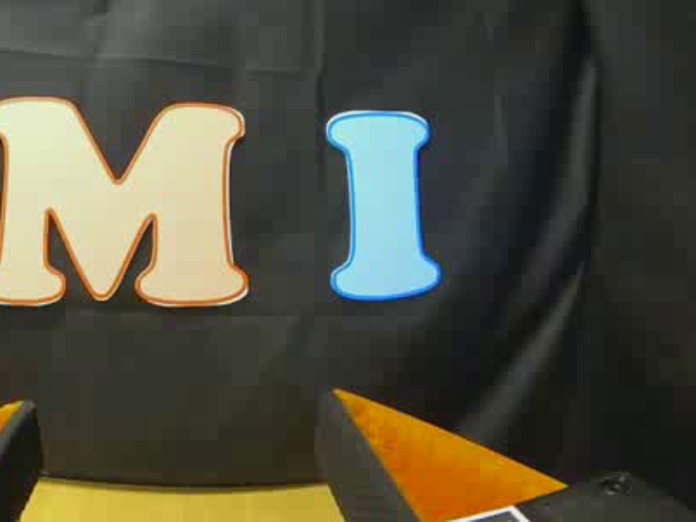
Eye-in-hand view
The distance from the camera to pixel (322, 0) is 727 millimeters.
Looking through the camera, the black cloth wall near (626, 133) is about 813 millimeters away.
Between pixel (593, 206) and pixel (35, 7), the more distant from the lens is pixel (593, 206).
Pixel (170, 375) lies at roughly 683 millimeters from the camera.
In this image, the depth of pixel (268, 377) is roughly 727 millimeters.
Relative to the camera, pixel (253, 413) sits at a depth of 730 millimeters.
